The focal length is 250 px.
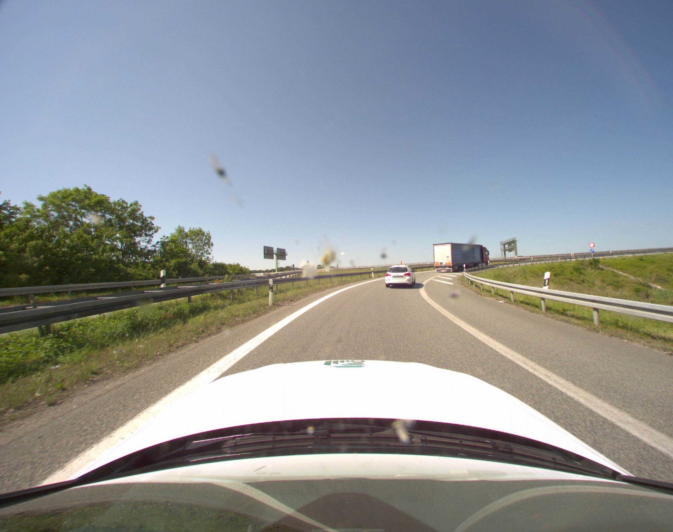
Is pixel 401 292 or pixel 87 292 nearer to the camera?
pixel 401 292

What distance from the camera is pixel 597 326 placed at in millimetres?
6276

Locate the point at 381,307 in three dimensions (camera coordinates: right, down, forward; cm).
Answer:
(149, 157, 923)

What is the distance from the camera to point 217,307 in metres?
8.81

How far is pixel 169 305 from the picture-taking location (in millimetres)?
8117

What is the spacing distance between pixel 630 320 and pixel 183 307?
39.1 ft

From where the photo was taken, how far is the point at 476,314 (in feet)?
26.1

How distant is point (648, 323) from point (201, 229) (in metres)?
38.7

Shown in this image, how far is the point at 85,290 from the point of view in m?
14.3

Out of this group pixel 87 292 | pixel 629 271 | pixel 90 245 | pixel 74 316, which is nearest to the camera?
pixel 74 316

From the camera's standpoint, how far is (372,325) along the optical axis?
6578 mm

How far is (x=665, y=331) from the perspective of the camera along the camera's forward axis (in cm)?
561

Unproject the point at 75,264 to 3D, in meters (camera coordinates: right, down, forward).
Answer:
(-16.58, 0.01, 15.73)

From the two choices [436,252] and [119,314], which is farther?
[436,252]

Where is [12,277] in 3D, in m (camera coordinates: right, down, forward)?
(-15.89, 0.60, 12.17)

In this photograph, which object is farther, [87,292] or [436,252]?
[436,252]

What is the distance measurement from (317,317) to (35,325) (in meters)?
5.56

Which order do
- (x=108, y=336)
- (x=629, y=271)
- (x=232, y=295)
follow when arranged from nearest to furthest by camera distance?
(x=108, y=336) → (x=232, y=295) → (x=629, y=271)

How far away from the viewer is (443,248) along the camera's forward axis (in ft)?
112

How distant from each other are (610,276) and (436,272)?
2785 cm

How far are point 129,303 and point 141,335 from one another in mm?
1015

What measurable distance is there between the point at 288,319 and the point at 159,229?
29.3 meters

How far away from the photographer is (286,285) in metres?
17.7
